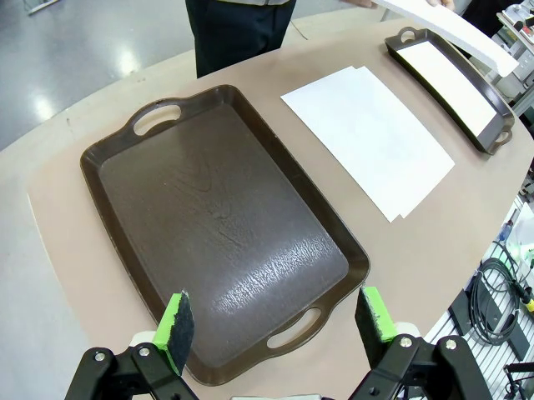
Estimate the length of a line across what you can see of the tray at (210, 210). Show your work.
Actual size ~ 28.9 cm
Edge pixels: (135, 284), (304, 171)
Size in pixels = sqrt((304 - 135)**2 + (284 - 171)**2) = 203 px
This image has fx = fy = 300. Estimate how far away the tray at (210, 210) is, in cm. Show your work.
Distance = focal length * actual size / size in pixels = 300 * 28.9 / 203 = 42.7 cm
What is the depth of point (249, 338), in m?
0.370
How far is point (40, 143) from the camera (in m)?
1.361
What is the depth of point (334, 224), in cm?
43.4
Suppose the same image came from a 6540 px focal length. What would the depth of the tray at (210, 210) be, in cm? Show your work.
Distance = focal length * actual size / size in pixels = 6540 * 28.9 / 203 = 931.1 cm
